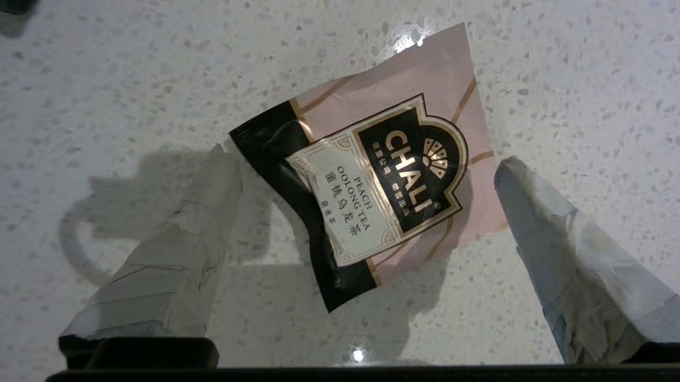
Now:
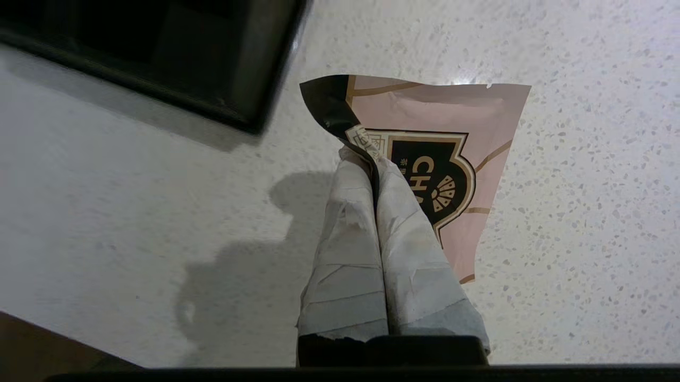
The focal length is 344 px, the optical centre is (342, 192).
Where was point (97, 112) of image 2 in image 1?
out of view
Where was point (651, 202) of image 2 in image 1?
[621, 196]
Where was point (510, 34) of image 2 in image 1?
out of view
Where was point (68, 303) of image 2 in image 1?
out of view
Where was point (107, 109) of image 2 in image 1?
out of view
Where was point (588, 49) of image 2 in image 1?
out of view
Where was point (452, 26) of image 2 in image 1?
out of view
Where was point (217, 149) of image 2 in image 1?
out of view
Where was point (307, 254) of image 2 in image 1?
[116, 222]
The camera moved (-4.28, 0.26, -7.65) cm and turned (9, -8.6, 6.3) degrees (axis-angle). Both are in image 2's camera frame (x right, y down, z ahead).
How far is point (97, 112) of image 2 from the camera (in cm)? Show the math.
Match in image 1: out of view, so can't triangulate
Estimated depth ~ 22.2 cm
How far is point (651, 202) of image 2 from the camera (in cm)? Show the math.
Match in image 1: (621, 196)
Lens distortion: small
Corrected for the turn = (621, 196) rotated by (-9, 8.6, -6.3) degrees = (724, 216)
Disparity in x = 724 - 651 = 73 px
Pixels from centre = 724 - 342 = 382 px
Depth = (focal length * move right - pixels from centre * move ahead) / disparity = (344 * (-4.28) - 382 * (-7.65)) / 73 = (-1472.32 - (-2922.3)) / 73 = 1449.98 / 73 = 19.9 cm
